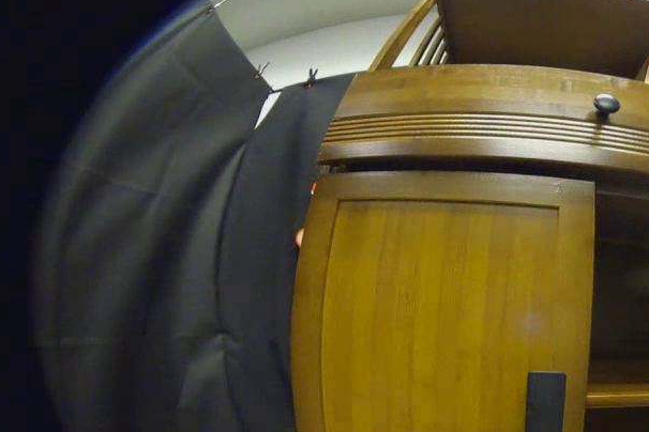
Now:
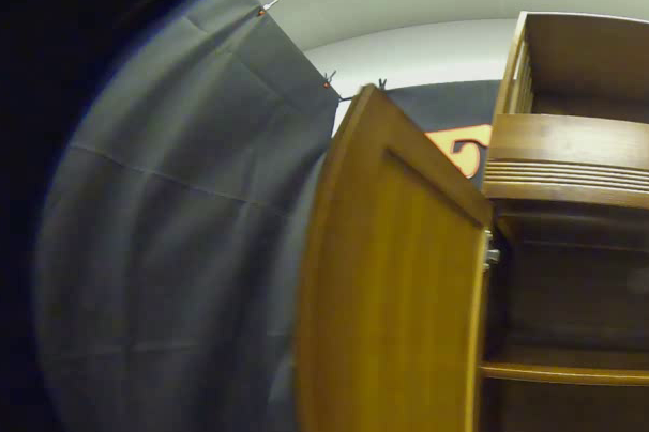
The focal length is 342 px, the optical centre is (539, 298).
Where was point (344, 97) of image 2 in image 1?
[274, 89]
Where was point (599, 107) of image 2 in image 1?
hidden
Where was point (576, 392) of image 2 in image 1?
hidden
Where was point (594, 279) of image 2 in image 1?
hidden
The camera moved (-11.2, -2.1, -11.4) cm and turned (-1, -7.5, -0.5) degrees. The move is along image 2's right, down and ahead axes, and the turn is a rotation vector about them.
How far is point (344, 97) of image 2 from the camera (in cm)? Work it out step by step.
In image 1: (274, 89)
Lens distortion: too large to triangulate
Depth ≈ 98.8 cm
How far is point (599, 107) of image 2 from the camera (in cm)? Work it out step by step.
In image 1: hidden, so can't triangulate
Depth ≈ 82.3 cm
